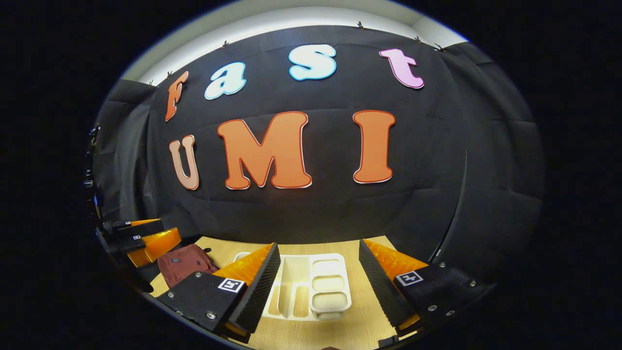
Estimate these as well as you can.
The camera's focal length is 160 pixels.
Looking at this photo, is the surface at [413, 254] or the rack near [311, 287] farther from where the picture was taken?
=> the surface at [413, 254]
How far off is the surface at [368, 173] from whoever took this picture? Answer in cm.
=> 54 cm
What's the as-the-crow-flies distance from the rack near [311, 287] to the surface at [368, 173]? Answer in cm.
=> 46 cm
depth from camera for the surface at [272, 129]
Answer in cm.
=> 49 cm
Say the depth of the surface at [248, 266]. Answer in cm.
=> 10 cm
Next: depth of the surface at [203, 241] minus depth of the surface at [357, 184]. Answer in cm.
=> 16 cm
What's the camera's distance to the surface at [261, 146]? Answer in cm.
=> 51 cm
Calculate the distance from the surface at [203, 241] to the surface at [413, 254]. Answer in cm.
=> 131 cm
